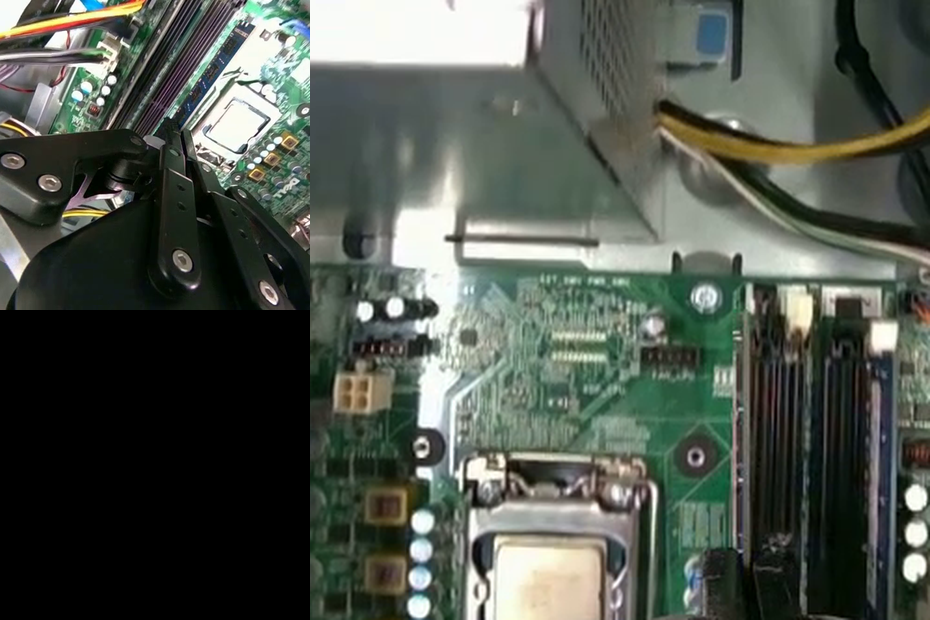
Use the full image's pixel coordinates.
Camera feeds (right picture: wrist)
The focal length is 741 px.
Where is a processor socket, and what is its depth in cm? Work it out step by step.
Position in the image: (550, 579)
Opposite edges: (468, 563), (654, 564)
Size in the image = sqrt((654 - 468)**2 + (564 - 563)**2) = 186 px
Actual size ~ 5.0 cm
Depth = focal length * actual size / size in the image = 741 * 5.0 / 186 = 19.9 cm
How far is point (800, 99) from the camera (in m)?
0.22
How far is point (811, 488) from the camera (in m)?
0.20
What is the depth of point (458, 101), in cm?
7.4
